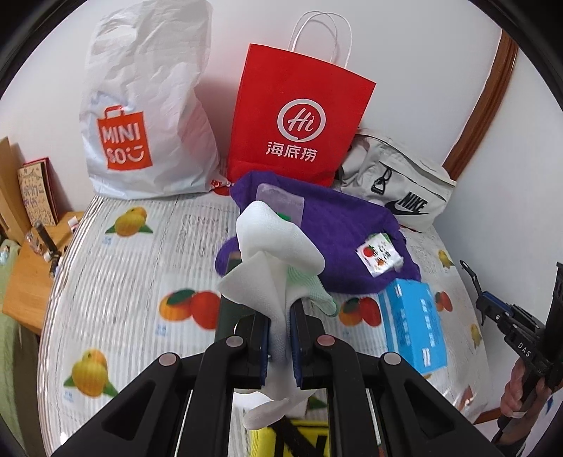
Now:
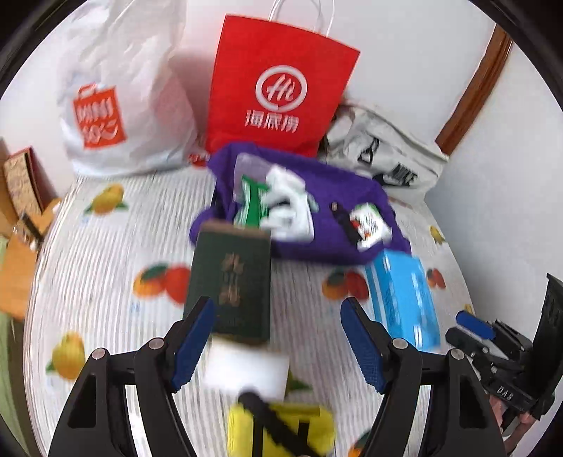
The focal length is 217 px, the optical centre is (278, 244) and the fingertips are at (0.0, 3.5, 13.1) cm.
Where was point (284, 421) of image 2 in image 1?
[304, 435]
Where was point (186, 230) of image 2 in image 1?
[211, 256]
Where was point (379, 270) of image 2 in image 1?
[391, 296]
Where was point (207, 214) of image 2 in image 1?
[233, 242]
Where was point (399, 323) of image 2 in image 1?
[409, 345]
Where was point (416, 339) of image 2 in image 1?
[425, 358]
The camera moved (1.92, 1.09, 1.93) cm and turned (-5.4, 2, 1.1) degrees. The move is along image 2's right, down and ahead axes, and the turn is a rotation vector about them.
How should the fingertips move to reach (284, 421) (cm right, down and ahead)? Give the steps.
Match in image 1: (304, 435)
Lens distortion: too large to triangulate
Depth by eye ≈ 16.2 cm
Right of the camera ≈ 0.6 cm
Down from the camera ≈ 17.7 cm
Offset = (right, down, depth) - fingertips = (0.6, 17.7, 16.2) - (0.0, 3.5, 13.1) = (0.6, 14.2, 3.1) cm
Between the fingers? no
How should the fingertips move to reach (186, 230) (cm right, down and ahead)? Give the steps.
Match in image 1: (211, 256)
Lens distortion: too large to triangulate
Depth by eye ≈ 28.2 cm
Right of the camera ≈ -12.8 cm
Down from the camera ≈ -2.0 cm
Offset = (right, down, depth) - fingertips = (-12.8, -2.0, 28.2) - (0.0, 3.5, 13.1) = (-12.8, -5.5, 15.1) cm
Between the fingers? no
